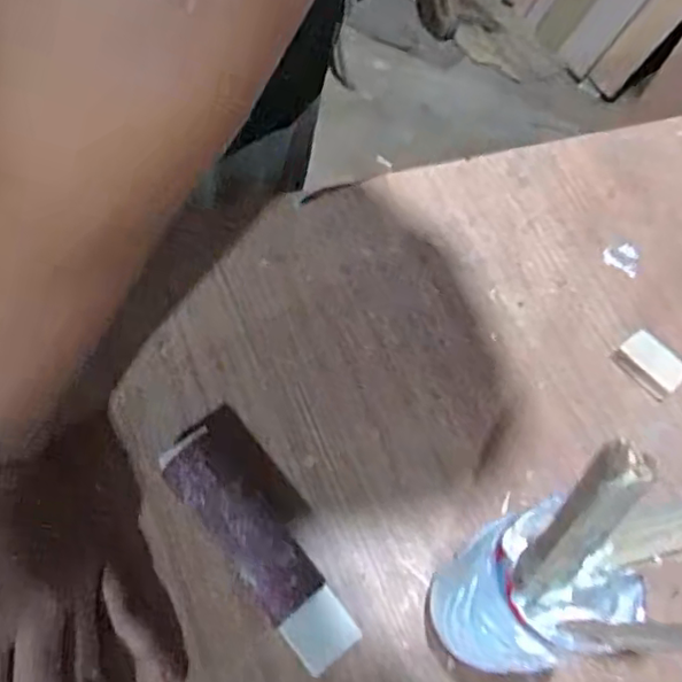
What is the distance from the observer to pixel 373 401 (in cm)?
41.6

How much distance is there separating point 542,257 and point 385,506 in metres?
0.214

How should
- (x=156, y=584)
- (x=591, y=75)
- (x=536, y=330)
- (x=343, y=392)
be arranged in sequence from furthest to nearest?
(x=591, y=75), (x=536, y=330), (x=343, y=392), (x=156, y=584)

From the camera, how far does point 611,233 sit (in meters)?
0.520

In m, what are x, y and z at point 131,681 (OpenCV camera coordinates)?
(-0.098, 0.158, 0.314)

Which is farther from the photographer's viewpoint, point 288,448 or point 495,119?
point 495,119

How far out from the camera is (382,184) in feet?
1.624

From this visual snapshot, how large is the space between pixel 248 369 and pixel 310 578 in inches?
4.98

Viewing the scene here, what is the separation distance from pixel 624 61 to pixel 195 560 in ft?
5.324

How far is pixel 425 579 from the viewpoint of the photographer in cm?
37.1

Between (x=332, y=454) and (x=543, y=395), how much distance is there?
0.466 feet

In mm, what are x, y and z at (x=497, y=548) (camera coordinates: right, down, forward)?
(64, 86, 292)

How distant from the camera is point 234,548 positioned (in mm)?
338

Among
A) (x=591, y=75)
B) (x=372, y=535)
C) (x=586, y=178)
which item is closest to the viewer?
(x=372, y=535)

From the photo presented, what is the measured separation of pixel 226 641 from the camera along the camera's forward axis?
0.331 meters

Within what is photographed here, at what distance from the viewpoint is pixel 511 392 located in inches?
17.28

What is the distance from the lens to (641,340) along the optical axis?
467 millimetres

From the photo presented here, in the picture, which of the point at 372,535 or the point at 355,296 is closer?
the point at 372,535

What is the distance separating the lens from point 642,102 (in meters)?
1.605

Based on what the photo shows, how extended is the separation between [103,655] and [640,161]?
1.677 feet

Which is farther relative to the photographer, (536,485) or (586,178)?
(586,178)

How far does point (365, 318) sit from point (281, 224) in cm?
8.6

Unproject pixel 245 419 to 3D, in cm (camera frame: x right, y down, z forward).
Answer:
(-5.5, 4.5, 39.1)
